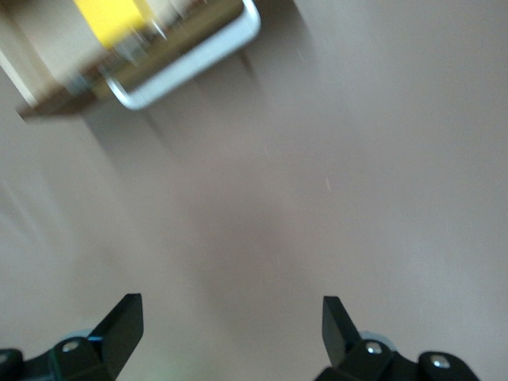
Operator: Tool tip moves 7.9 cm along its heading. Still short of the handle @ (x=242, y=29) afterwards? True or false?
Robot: True.
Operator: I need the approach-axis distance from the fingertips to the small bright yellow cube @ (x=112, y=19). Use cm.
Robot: 14.7 cm.
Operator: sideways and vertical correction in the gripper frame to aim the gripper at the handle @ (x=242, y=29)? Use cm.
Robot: Left by 0.1 cm, then up by 20.1 cm.
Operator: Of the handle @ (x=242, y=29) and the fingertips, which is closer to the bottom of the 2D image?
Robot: The fingertips.
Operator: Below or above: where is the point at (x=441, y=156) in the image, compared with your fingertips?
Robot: Above.
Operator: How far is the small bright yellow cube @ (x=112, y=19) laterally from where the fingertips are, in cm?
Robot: Left by 12.2 cm.
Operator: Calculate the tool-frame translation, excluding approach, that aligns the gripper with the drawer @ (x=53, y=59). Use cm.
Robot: Left by 21.6 cm, then up by 18.7 cm.
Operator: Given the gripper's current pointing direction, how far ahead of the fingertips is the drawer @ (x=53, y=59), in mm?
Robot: 204 mm.
